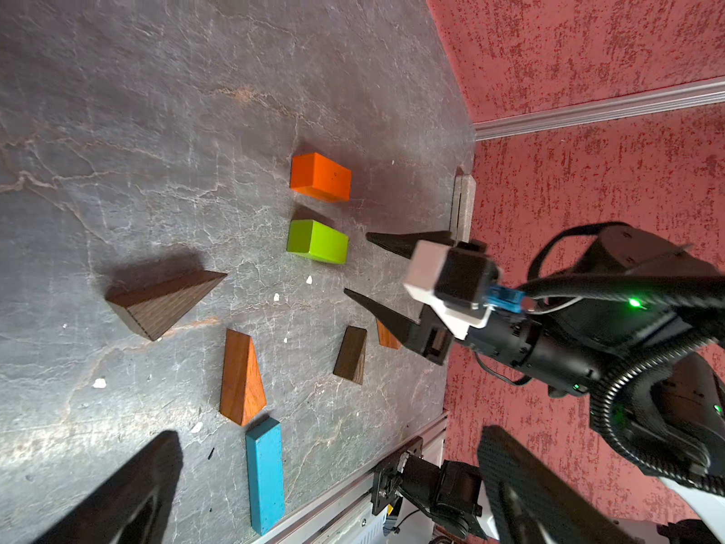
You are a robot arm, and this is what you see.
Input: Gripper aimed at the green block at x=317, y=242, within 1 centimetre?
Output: No.
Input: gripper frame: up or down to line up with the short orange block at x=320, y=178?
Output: The gripper should go up.
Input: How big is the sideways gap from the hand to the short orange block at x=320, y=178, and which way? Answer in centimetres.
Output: Something like 0.9 centimetres left.
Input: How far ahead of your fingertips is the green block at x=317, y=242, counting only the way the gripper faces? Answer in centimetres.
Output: 20.3 centimetres.
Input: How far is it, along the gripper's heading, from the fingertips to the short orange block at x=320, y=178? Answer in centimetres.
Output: That'd be 22.5 centimetres.
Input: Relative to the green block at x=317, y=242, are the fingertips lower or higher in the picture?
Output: In the picture, the fingertips appear lower than the green block at x=317, y=242.
